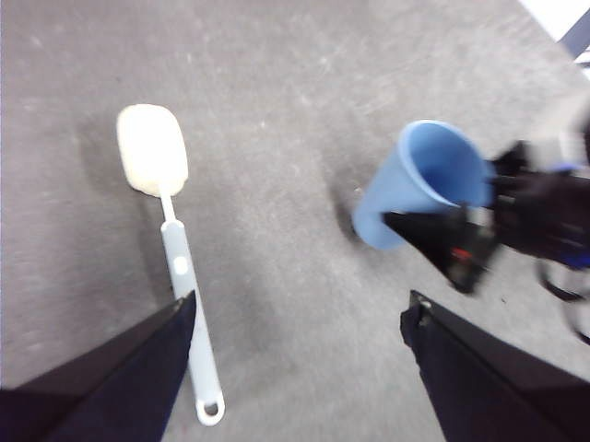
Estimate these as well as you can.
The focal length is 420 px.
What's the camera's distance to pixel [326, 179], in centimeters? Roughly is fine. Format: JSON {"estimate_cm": 47}
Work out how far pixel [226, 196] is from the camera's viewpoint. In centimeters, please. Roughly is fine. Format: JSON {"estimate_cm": 42}
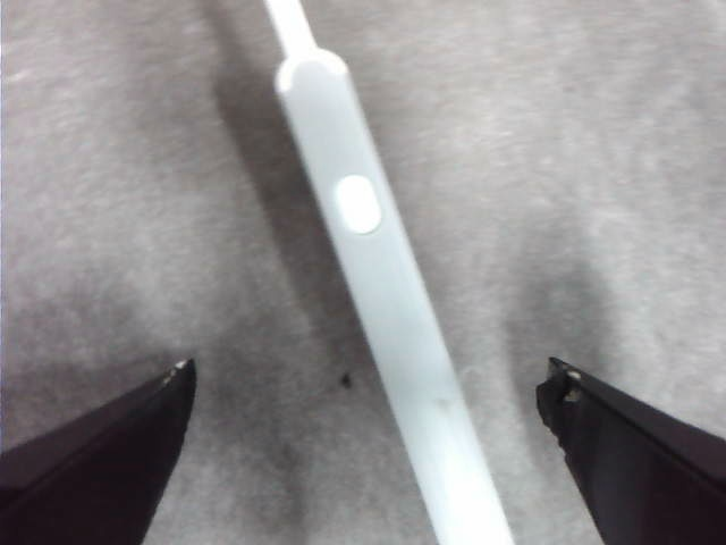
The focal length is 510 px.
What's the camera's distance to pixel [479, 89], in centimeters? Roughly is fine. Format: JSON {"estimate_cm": 17}
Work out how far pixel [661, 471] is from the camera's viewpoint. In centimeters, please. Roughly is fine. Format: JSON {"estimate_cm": 9}
